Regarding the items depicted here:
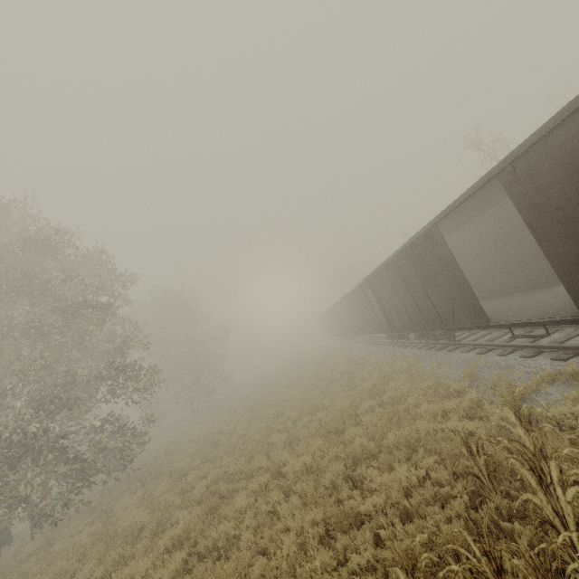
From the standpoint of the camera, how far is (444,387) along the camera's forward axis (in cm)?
903

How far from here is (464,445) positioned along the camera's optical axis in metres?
4.87

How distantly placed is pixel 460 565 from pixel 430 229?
8.69 m

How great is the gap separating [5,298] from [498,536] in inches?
676

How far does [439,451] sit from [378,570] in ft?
10.9

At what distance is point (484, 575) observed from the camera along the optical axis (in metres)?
2.60

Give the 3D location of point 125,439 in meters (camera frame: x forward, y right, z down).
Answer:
(16.03, -9.09, 8.29)

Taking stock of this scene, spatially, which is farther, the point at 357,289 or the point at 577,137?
the point at 357,289

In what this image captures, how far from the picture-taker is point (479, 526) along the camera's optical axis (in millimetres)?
4285

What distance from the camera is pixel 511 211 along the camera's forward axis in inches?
403

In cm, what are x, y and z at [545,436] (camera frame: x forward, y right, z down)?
(418, 369, 212)

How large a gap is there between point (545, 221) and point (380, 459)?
6.40 meters

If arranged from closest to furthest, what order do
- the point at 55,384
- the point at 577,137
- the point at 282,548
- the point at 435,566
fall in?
the point at 435,566 → the point at 577,137 → the point at 282,548 → the point at 55,384

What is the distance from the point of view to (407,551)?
401cm

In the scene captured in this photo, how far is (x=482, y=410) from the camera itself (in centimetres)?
765

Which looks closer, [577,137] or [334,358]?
[577,137]

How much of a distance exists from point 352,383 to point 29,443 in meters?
13.3

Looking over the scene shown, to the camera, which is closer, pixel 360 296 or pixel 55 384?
pixel 55 384

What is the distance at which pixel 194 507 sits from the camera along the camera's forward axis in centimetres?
873

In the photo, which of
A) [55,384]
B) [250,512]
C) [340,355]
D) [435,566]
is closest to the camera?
[435,566]

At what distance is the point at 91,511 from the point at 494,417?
16.7 meters

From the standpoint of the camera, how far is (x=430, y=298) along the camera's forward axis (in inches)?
444

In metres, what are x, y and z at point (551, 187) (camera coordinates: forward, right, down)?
(5.38, 4.87, -1.89)
